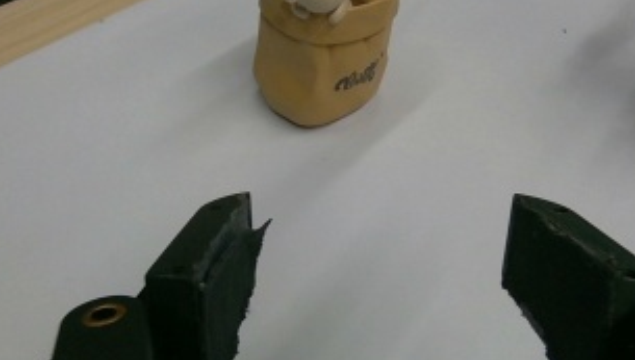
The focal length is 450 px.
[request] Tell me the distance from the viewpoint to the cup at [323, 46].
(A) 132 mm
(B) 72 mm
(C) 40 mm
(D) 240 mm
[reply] (D)
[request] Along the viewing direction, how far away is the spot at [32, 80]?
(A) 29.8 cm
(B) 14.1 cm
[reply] (A)
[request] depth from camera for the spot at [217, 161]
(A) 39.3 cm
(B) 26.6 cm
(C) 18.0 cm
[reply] (B)
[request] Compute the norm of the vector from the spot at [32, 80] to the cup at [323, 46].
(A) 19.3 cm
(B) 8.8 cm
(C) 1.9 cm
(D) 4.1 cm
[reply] (A)
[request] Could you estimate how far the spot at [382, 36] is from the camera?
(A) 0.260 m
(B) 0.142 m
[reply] (A)
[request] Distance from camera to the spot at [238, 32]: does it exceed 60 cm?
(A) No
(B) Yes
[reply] (A)
